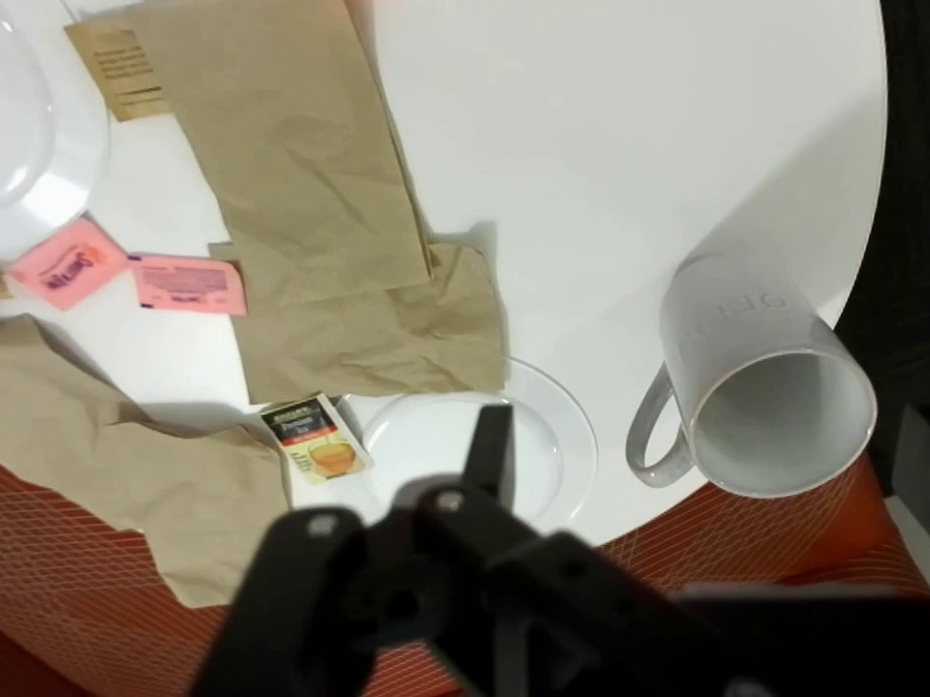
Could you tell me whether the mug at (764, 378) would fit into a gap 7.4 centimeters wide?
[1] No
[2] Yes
1
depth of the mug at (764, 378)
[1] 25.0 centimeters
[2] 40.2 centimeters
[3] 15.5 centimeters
2
